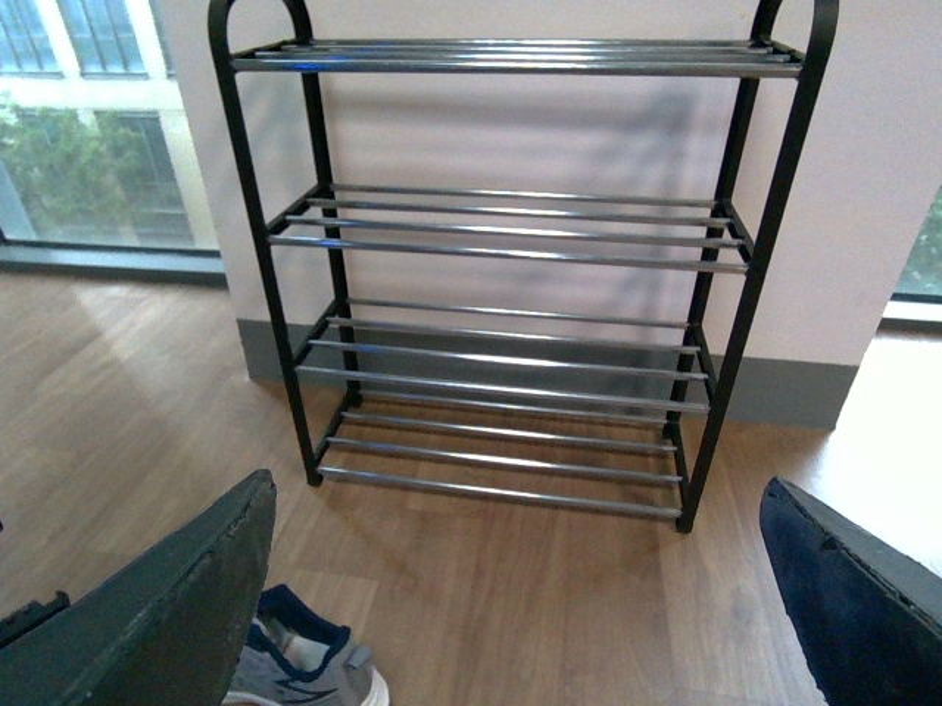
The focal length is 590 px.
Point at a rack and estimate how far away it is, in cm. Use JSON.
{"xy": [393, 403], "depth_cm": 95.2}
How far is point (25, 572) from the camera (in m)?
0.682
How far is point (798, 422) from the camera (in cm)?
87.6
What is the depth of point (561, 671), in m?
0.578
